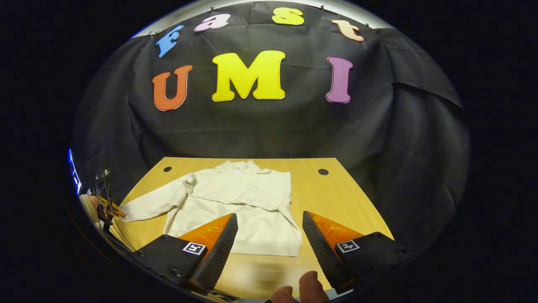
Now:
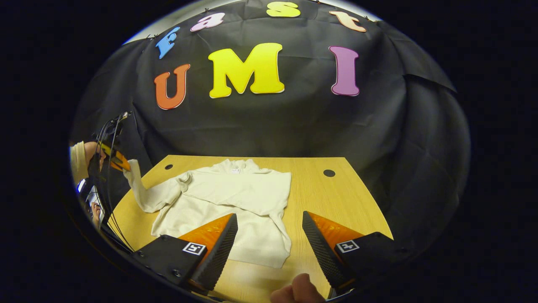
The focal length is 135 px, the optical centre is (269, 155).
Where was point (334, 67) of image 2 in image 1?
[330, 76]
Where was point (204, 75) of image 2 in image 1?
[207, 77]
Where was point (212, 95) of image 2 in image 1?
[214, 98]
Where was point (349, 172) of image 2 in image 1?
[341, 171]
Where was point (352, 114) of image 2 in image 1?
[344, 119]
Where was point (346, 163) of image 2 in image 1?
[337, 163]
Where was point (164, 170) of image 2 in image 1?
[163, 172]
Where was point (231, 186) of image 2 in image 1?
[237, 186]
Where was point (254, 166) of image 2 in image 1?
[255, 167]
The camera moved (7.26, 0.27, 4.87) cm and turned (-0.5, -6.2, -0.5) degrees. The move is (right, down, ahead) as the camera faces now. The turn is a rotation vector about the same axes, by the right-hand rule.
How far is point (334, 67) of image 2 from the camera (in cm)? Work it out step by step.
In image 1: (330, 76)
Lens distortion: too large to triangulate
Depth: about 43.0 cm
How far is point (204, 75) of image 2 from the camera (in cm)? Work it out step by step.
In image 1: (207, 77)
Lens distortion: too large to triangulate
Depth: about 50.1 cm
